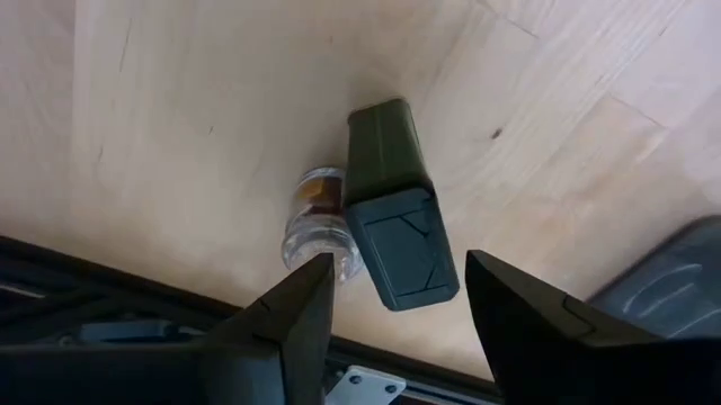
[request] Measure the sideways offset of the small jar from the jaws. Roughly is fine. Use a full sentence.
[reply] Laterally, the small jar lies away from the gripper tips by 3 cm left.
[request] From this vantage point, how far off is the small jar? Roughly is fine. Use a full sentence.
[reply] From where the picture was taken, the small jar is about 16 cm away.
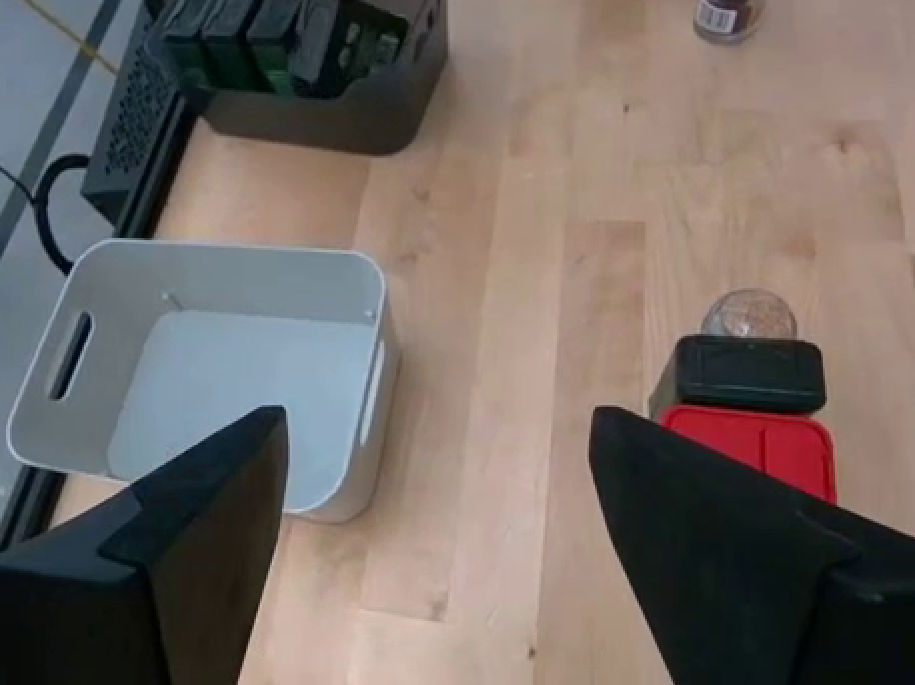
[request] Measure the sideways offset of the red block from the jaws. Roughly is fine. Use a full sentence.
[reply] Laterally, the red block lies away from the gripper tips by 15 cm right.
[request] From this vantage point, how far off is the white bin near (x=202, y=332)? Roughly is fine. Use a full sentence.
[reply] From where the picture was taken, the white bin is about 43 cm away.
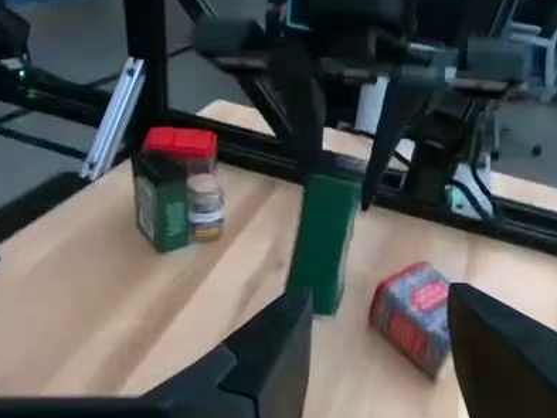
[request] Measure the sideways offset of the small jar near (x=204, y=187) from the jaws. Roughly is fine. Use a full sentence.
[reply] Laterally, the small jar near (x=204, y=187) lies away from the gripper tips by 13 cm left.
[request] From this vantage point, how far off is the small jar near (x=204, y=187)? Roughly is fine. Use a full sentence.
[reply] From where the picture was taken, the small jar near (x=204, y=187) is about 43 cm away.
